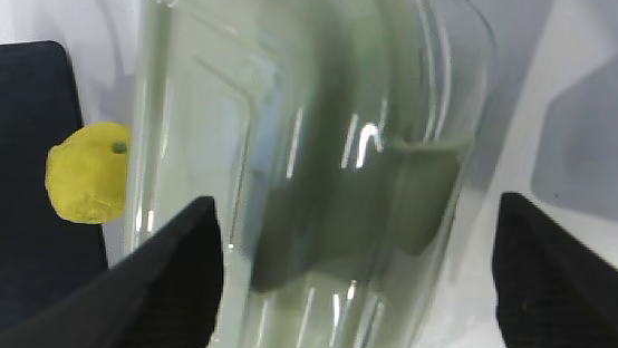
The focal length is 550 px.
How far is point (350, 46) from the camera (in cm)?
9.5
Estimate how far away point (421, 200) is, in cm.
10.2
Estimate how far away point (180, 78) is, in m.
0.136
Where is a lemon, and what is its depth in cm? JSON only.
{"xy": [85, 181], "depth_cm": 26.5}
